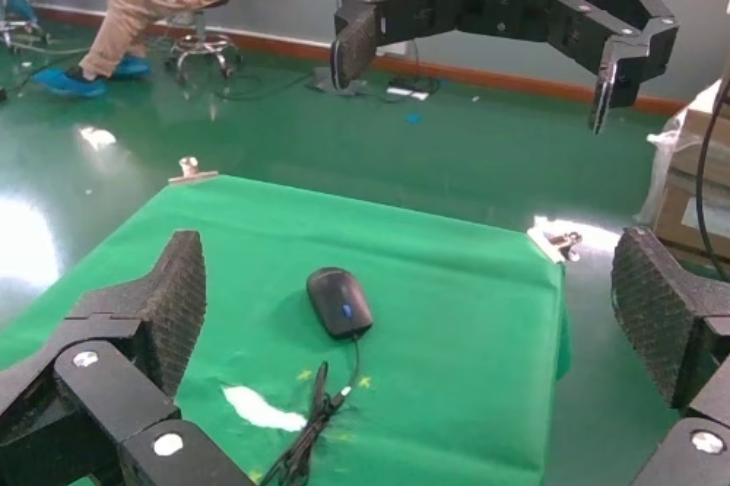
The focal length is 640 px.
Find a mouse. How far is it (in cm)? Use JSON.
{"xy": [336, 295], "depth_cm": 73.0}
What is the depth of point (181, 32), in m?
3.513
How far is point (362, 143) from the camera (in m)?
2.649
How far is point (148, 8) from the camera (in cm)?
285.3
